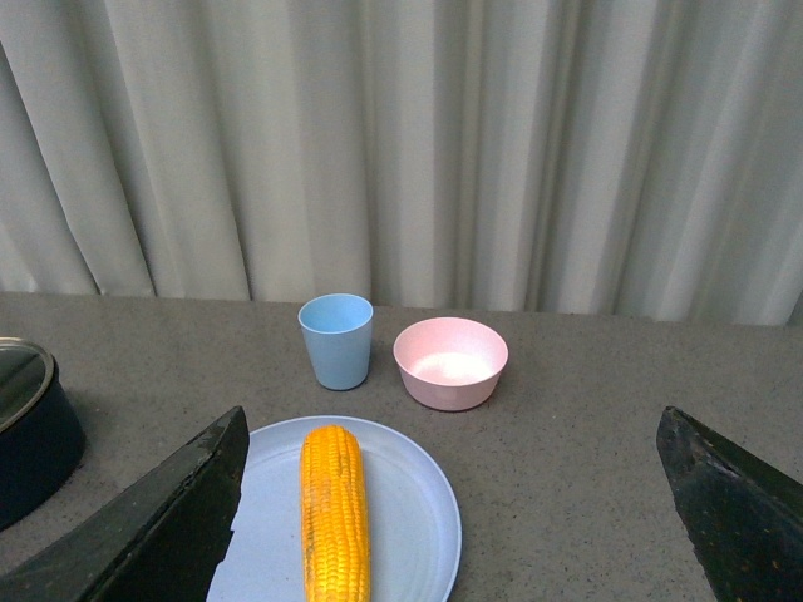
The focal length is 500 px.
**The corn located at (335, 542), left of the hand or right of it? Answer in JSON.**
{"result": "left"}

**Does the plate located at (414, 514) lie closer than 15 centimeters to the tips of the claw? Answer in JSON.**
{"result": false}

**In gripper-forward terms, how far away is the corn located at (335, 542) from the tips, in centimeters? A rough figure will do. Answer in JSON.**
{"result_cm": 13}

